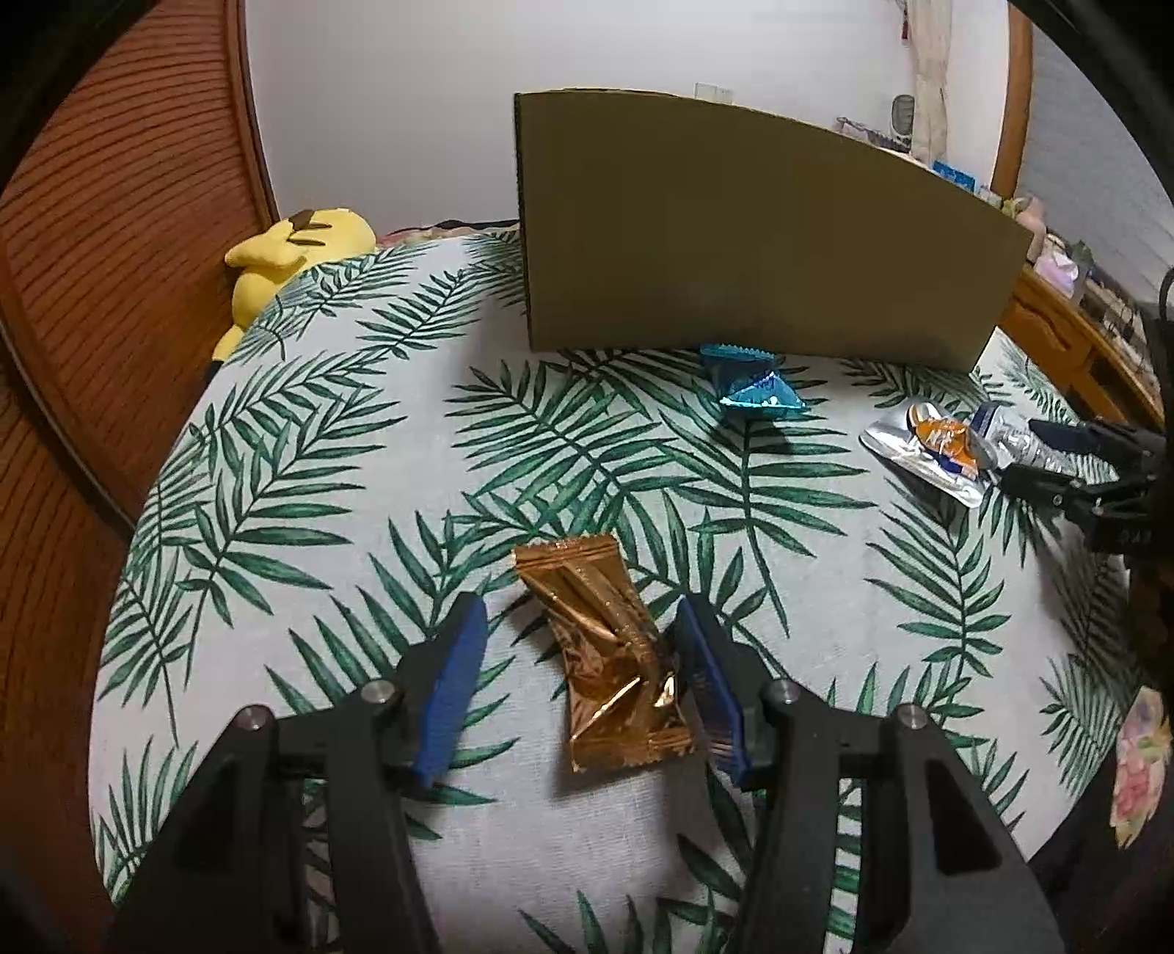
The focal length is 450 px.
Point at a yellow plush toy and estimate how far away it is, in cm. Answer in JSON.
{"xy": [293, 250], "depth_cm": 61.7}
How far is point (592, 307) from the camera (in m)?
0.194
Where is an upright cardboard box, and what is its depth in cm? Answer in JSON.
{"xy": [734, 242], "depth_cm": 16.8}
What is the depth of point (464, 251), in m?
0.302
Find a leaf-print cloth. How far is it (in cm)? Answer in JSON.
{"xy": [293, 455], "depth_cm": 16.8}
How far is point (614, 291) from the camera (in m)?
0.188
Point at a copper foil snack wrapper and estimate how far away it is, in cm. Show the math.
Position in the image: (609, 652)
Opposite edges: (562, 662), (660, 634)
Span in the image = sqrt((660 - 562)^2 + (662 - 634)^2) = 102 px
Real span ≈ 2.7 cm
Distance = focal length * real span / span in the image = 450 * 2.7 / 102 = 11.9 cm
